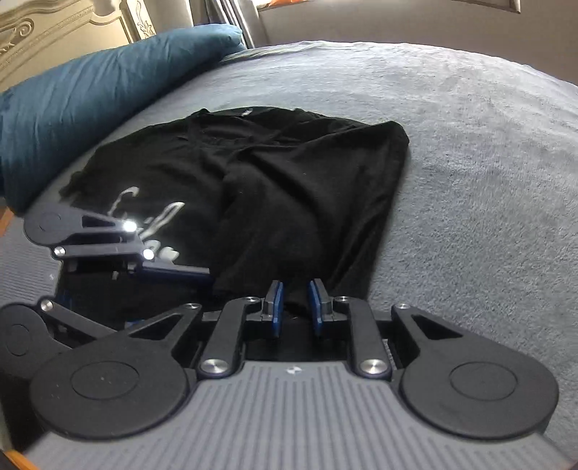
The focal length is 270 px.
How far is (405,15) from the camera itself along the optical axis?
2.824 ft

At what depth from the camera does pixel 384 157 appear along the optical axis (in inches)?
8.56

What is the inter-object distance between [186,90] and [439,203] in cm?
67.7

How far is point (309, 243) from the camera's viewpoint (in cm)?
17.8

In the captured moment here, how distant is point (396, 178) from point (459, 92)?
0.253 meters

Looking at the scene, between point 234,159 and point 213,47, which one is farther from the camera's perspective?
point 213,47

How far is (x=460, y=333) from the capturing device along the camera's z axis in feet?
0.218

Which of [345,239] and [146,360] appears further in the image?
[345,239]

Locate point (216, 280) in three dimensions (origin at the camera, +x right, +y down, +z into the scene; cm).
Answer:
(-5.0, 3.0, 16.8)

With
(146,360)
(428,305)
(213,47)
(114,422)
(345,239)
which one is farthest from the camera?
(213,47)

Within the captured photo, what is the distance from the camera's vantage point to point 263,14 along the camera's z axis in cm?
121.3

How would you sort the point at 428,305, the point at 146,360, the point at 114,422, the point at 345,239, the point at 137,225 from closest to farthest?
1. the point at 114,422
2. the point at 146,360
3. the point at 428,305
4. the point at 345,239
5. the point at 137,225

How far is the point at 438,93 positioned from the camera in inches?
12.13

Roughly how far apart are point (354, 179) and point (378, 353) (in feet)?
0.536

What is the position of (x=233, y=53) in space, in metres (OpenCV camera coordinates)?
(-0.201, -0.590, 0.720)

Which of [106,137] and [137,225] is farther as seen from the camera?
[106,137]

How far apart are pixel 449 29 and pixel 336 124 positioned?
1151 mm

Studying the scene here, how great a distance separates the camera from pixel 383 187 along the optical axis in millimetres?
194

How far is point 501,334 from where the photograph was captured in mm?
103

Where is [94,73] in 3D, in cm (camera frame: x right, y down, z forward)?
(-56.1, -44.9, 49.3)

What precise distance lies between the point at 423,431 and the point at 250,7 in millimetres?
1715

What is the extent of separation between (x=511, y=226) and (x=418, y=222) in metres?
0.073

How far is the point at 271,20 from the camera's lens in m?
1.225
